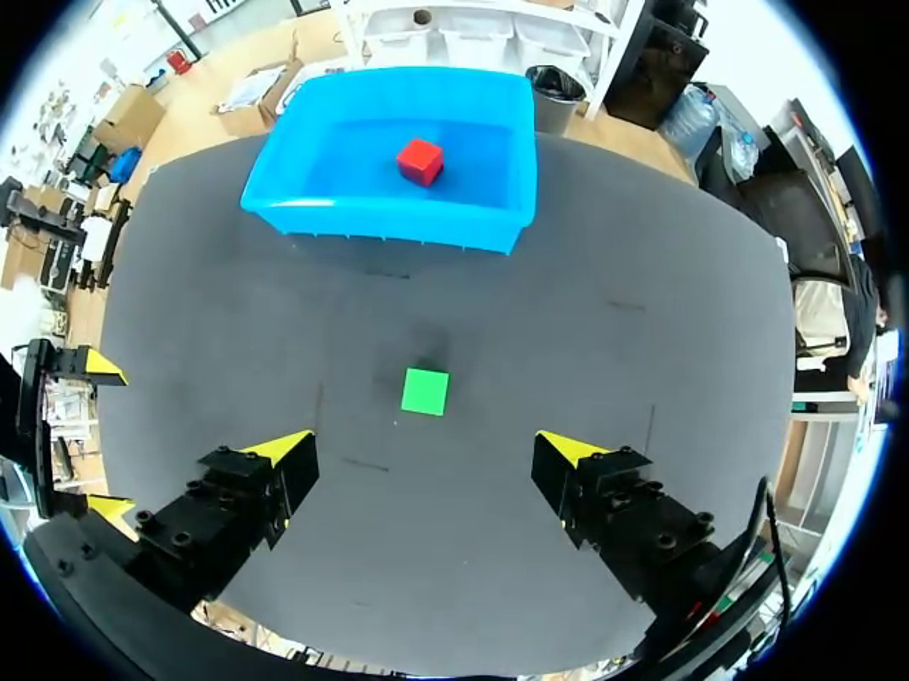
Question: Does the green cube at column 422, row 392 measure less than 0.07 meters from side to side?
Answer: yes

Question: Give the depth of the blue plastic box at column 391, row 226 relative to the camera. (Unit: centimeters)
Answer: I'd estimate 21.9 centimeters.

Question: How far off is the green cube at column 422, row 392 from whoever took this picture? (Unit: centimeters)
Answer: Estimated at 20.2 centimeters.

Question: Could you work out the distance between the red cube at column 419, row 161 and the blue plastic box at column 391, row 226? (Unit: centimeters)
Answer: My estimate is 6.4 centimeters.

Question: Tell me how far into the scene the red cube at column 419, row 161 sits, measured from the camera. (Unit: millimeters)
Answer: Maybe 221 millimeters.

